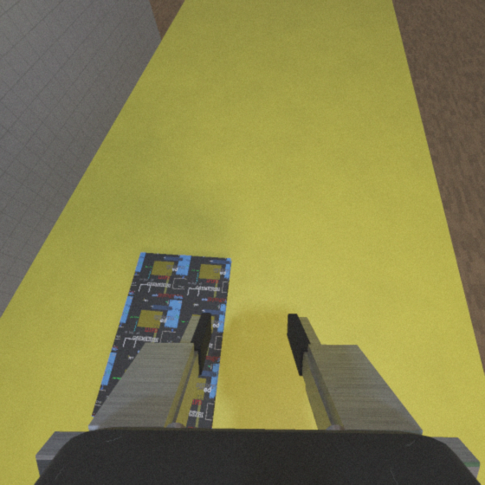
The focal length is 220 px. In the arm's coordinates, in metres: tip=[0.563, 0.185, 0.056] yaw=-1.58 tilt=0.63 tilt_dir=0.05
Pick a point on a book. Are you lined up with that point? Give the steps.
Book: pixel (167, 318)
Where the gripper would land if lowered vertically: (252, 334)
Gap right in the image ≈ -0.096 m
Gap up in the image ≈ 0.016 m
Image right, in the arm's axes = (cos(yaw), sin(yaw)) = (cos(-1.58), sin(-1.58)) = (-0.009, -1.000)
Image up, in the arm's axes = (-sin(yaw), cos(yaw)) = (1.000, -0.009)
Move = gap right * image right + gap up * image up = -0.096 * (-0.009, -1.000) + 0.016 * (1.000, -0.009) = (0.017, 0.096) m
Goal = tip + move = (0.563, 0.185) + (0.017, 0.096) = (0.580, 0.281) m
Distance to move = sqrt(0.017^2 + 0.096^2) = 0.097 m
Lined up (within 0.02 m)? 0.097 >= 0.02, so no
